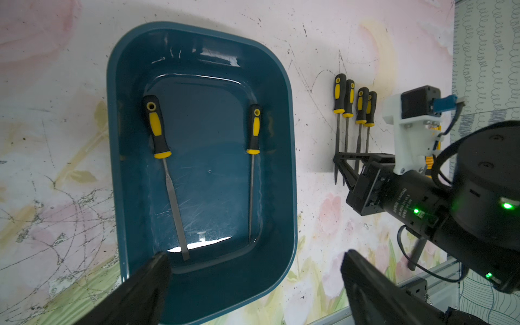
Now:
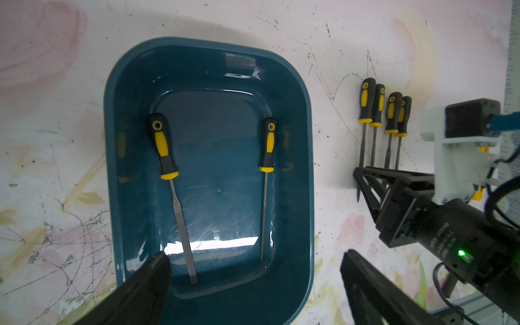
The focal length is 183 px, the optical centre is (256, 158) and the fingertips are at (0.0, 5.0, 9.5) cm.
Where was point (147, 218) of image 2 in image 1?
[141, 196]
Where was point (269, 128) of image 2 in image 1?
[255, 113]
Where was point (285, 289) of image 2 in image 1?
[272, 259]
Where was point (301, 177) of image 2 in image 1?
[285, 157]
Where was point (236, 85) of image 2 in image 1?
[224, 73]
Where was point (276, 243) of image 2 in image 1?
[263, 219]
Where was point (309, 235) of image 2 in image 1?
[293, 211]
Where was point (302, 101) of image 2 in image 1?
[284, 87]
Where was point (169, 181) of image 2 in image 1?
[163, 160]
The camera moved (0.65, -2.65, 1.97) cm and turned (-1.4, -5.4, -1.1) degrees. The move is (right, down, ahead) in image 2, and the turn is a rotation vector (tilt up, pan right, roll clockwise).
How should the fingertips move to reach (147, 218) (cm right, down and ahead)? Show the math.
Match in image 1: (141, 196)
Lens distortion: small
Without the rotation = (141, 196) rotated by (1.4, 5.4, 1.1) degrees = (164, 188)
Parallax in y = 188 − 218 = -30 px
Pixels from centre = 188 − 158 = 30 px
Depth = (focal length × move down − pixels from centre × move ahead) / parallax = (183 × (-2.65) − 30 × 1.97) / (-30) = (-484.95 − 59.1) / (-30) = -544.05 / (-30) = 18.1 cm
Right of the camera ≈ -10.8 cm
Down from the camera ≈ 5.6 cm
Offset = (right, down, depth) − fingertips = (-10.8, 5.6, 18.1) − (0.0, 5.0, 9.5) = (-10.8, 0.6, 8.6) cm
Between the fingers? no
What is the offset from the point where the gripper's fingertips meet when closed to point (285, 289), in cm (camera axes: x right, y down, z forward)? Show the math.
Match in image 1: (272, 259)
Lens distortion: small
Without the rotation = (272, 259) rotated by (1.4, 5.4, 1.1) degrees = (287, 255)
Parallax in y = 255 − 289 = -34 px
Pixels from centre = 255 − 158 = 97 px
Depth = (focal length × move down − pixels from centre × move ahead) / parallax = (183 × (-2.65) − 97 × 1.97) / (-34) = (-484.95 − 191.09) / (-34) = -676.04 / (-34) = 19.9 cm
Right of the camera ≈ 3.2 cm
Down from the camera ≈ 13.4 cm
Offset = (right, down, depth) − fingertips = (3.2, 13.4, 19.9) − (0.0, 5.0, 9.5) = (3.2, 8.4, 10.4) cm
Between the fingers? no
